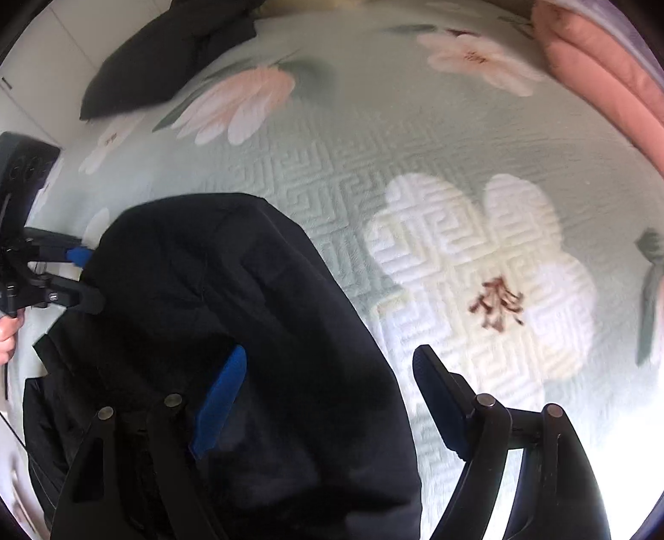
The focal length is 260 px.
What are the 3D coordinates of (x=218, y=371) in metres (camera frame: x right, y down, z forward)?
(-0.044, 0.039, 0.089)

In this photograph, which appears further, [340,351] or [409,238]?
[409,238]

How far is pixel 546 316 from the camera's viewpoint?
128 mm

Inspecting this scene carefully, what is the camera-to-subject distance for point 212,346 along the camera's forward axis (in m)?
0.13

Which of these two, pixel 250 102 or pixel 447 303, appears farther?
pixel 250 102

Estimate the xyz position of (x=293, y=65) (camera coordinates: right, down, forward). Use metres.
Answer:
(-0.048, -0.259, 0.253)

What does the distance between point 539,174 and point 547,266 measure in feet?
0.28

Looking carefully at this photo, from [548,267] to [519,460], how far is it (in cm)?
13.3

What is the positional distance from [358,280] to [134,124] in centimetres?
45.6

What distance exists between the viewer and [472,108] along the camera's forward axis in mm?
192

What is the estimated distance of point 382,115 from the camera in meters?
0.20

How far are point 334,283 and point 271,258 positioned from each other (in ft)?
0.12

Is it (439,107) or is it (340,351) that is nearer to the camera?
(340,351)

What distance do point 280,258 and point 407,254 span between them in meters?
0.08

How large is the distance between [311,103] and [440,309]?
0.22m

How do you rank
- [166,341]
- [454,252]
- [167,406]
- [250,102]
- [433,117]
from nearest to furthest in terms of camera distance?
[167,406]
[166,341]
[454,252]
[433,117]
[250,102]

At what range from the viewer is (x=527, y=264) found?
0.14 metres

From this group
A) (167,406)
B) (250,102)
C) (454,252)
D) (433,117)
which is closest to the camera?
(167,406)

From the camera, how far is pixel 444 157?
0.17 m

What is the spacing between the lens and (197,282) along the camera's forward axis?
13.6 cm

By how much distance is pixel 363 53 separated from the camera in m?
0.24

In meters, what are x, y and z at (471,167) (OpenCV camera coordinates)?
(0.107, -0.079, 0.170)

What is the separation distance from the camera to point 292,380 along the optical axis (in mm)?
124
